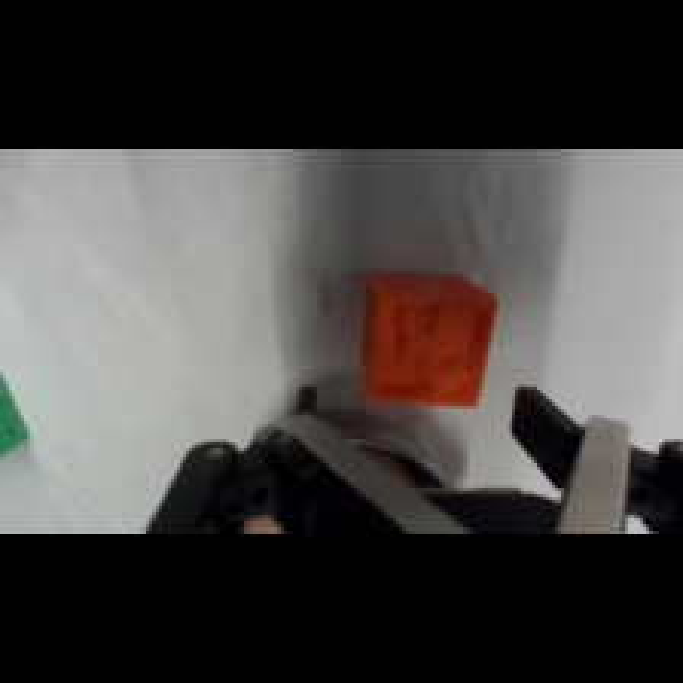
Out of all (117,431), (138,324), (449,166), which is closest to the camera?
(449,166)

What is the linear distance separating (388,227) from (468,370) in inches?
3.44

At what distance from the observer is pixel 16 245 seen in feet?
0.65

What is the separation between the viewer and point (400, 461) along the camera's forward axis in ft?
0.60

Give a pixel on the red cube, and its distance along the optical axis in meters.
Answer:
(428, 339), 0.156 meters

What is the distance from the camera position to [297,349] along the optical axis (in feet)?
0.71

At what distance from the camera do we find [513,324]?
0.701 ft

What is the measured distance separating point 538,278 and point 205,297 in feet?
0.61

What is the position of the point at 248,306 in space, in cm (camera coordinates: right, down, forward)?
(-5.3, -2.3, 20.9)

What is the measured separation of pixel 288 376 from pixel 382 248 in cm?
9.3

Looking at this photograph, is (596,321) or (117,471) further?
(117,471)

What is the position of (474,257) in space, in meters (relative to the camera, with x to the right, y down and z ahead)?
(0.072, -0.049, 0.202)

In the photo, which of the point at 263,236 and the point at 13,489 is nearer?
the point at 263,236

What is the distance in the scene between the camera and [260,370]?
22.1 cm

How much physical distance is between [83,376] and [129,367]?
0.095 feet

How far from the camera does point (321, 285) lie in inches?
8.08

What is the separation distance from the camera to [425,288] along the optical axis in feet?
0.57

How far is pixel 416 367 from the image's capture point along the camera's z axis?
16.0 cm
